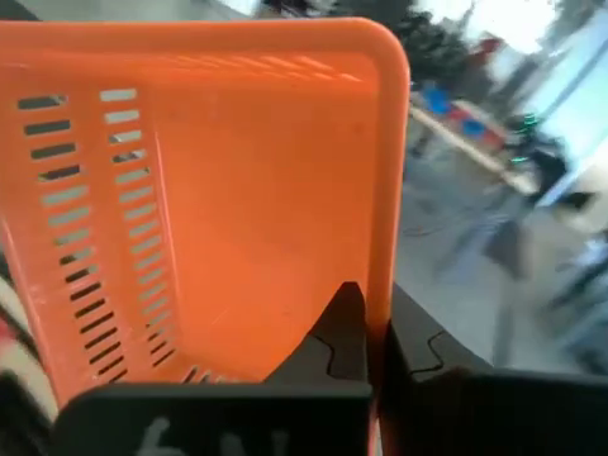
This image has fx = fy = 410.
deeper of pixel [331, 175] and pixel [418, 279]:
pixel [418, 279]
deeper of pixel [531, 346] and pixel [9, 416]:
pixel [531, 346]
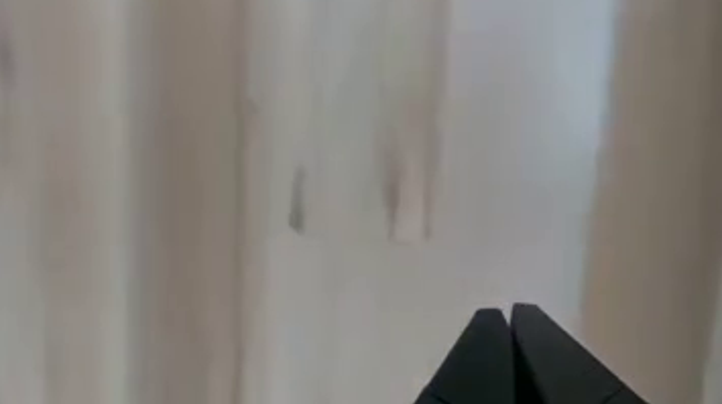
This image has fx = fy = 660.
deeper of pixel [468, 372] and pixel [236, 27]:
pixel [236, 27]
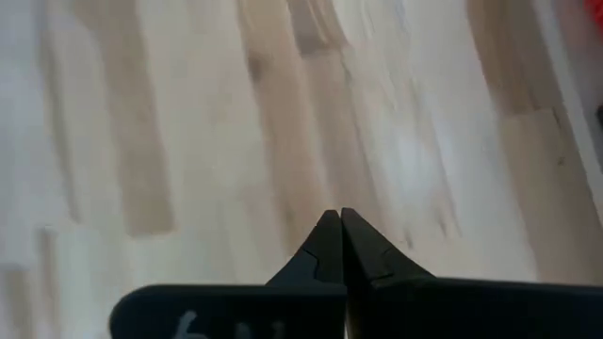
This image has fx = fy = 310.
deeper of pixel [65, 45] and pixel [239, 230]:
pixel [65, 45]
